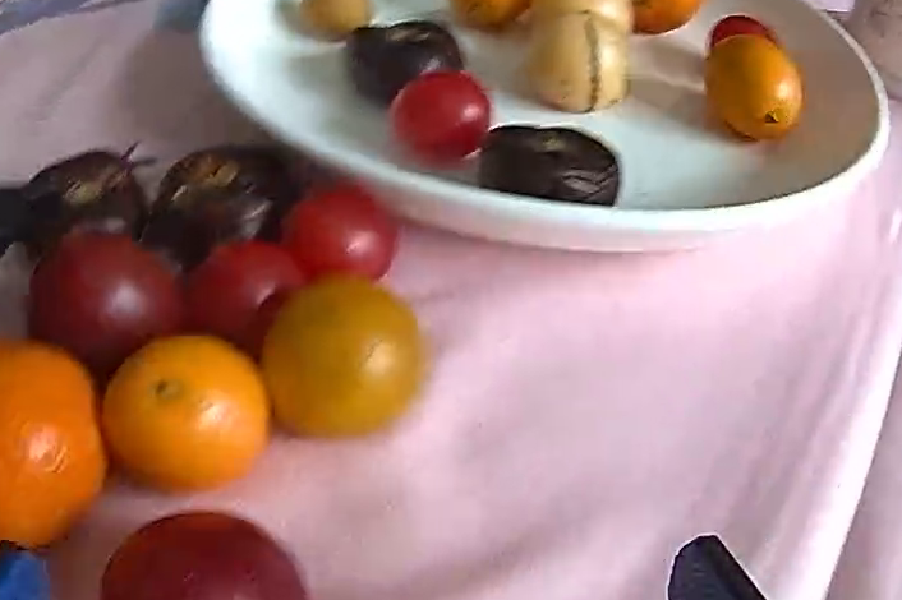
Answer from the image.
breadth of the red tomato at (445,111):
0.031 m
